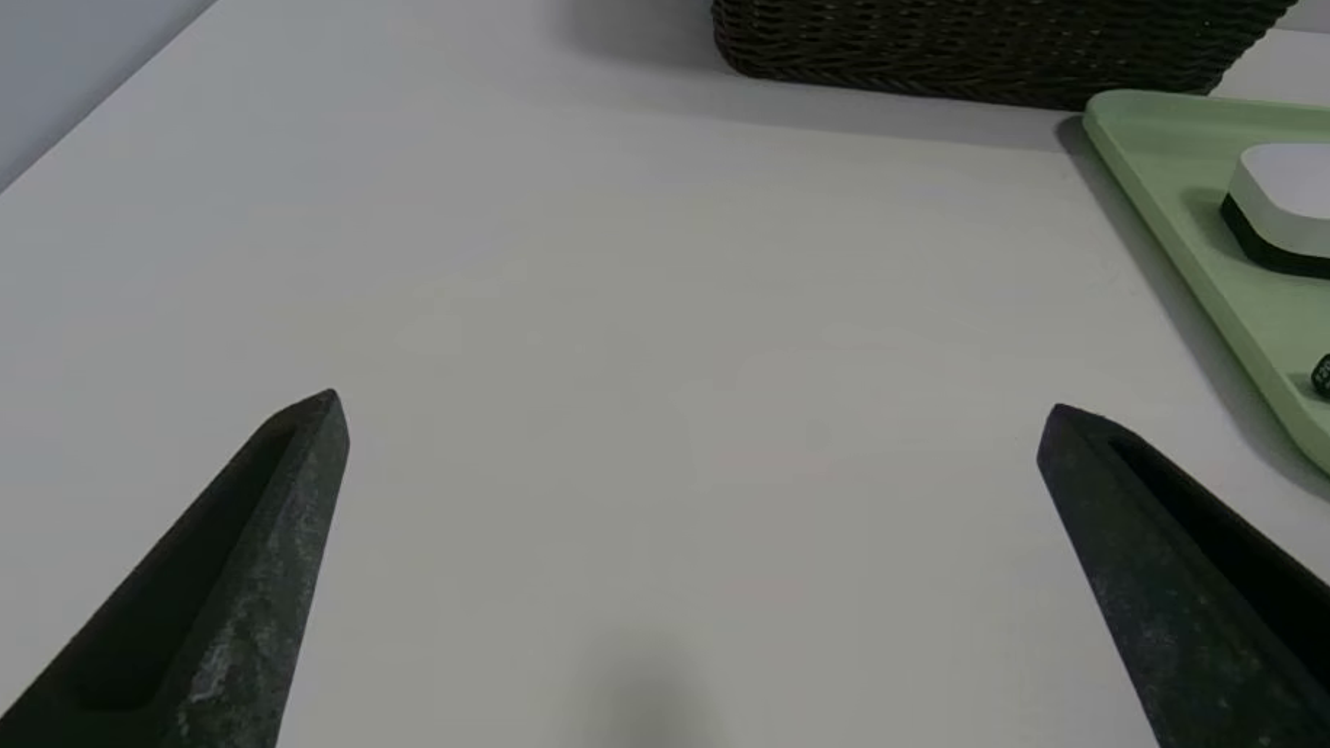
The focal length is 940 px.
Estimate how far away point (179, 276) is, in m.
0.30
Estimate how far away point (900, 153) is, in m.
0.40
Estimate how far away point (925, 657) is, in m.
0.21
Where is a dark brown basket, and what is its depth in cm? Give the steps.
Pixel: (1009, 15)
Endpoints: (713, 17), (1281, 17)
Apparent size = 1281 - 713 = 568 px
Real size ~ 24.1 cm
Depth = focal length * real size / apparent size = 940 * 24.1 / 568 = 39.9 cm
